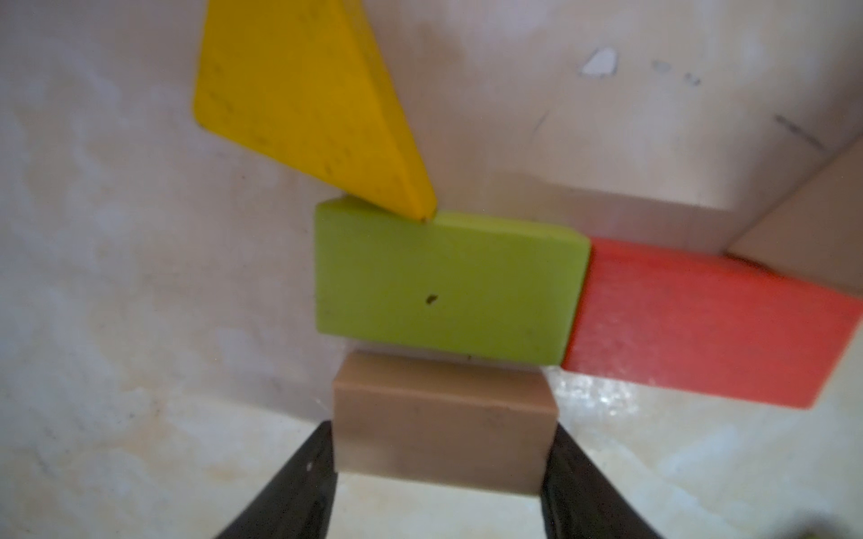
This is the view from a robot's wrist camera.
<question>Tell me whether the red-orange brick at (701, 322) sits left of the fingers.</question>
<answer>nope</answer>
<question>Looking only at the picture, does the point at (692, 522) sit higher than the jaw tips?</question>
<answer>nope</answer>
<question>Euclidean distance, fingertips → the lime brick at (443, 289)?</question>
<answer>5.3 cm</answer>
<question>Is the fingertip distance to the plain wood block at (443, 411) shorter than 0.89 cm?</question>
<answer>nope</answer>
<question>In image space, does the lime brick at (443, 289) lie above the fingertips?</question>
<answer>yep</answer>
